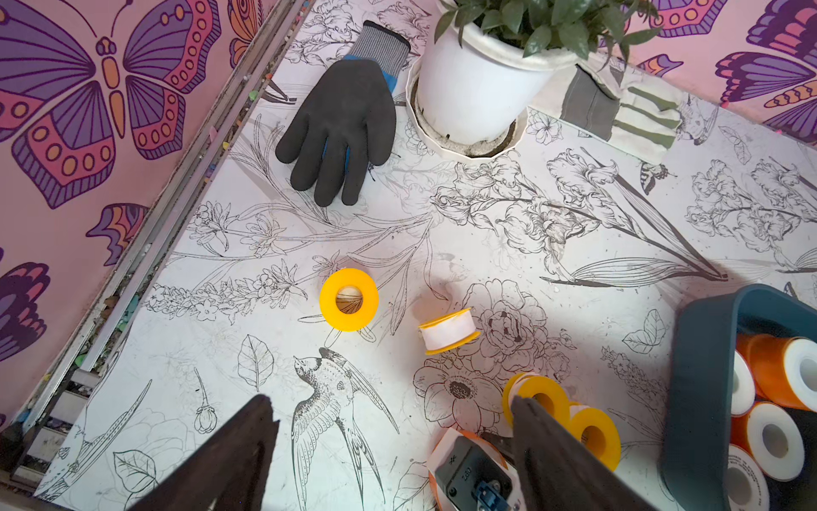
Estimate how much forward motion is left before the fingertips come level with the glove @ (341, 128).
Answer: 29.1 cm ahead.
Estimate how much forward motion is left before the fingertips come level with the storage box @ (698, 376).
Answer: 15.2 cm ahead.
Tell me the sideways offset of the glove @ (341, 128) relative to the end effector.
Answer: 6.2 cm left, approximately.
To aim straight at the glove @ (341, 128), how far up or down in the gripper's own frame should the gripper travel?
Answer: Target offset 5.6 cm up.
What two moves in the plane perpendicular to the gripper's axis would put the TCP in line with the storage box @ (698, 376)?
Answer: Go 32.2 cm right and 16.0 cm down.
